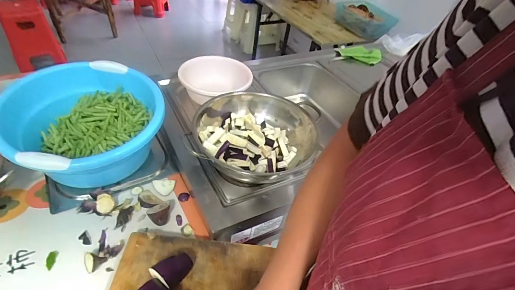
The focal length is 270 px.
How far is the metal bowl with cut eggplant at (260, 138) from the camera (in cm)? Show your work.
Edges: (186, 146), (318, 146)
Real span ≈ 34.3 cm
Apparent span = 318 − 186 = 132 px
Distance = focal length × real span / apparent span = 270 × 34.3 / 132 = 70.2 cm
